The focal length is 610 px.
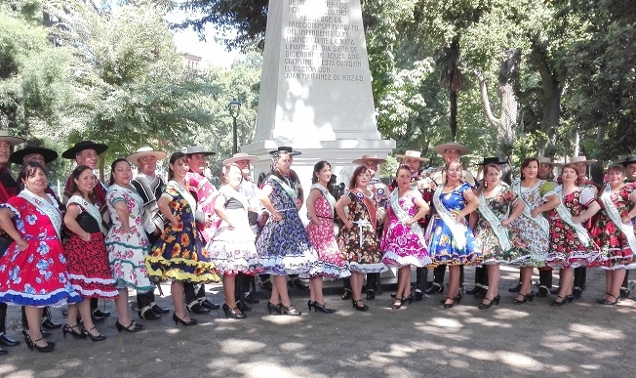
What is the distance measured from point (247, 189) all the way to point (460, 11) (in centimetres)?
1798

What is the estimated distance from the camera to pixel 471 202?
7052mm

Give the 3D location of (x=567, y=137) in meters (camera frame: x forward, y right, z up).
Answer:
(27.95, 11.28, 2.34)

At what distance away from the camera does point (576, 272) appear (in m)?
8.05

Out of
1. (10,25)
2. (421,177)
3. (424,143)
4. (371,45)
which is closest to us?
(421,177)

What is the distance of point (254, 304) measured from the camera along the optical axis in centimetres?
775

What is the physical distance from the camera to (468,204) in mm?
7091

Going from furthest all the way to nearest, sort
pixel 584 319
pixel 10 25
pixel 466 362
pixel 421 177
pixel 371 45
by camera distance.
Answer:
pixel 371 45 > pixel 10 25 > pixel 421 177 > pixel 584 319 > pixel 466 362

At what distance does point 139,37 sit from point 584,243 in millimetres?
17244

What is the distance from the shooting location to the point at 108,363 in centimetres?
528

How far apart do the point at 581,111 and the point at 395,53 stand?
478 inches

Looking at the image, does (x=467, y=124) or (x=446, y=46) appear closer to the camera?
(x=446, y=46)

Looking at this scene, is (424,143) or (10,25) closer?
(10,25)

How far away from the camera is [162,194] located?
643 centimetres

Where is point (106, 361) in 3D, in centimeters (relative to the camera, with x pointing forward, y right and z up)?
(534, -184, -150)

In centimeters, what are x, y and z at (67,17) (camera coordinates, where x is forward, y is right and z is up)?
(2093, -862, 592)

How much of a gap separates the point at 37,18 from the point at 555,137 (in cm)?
2017

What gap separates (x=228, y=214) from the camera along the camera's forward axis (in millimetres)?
6623

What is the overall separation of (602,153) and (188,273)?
1381cm

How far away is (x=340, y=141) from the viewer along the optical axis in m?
8.68

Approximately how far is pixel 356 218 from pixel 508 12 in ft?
58.4

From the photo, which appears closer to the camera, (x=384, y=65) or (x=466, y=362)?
(x=466, y=362)

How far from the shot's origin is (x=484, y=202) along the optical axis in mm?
7337
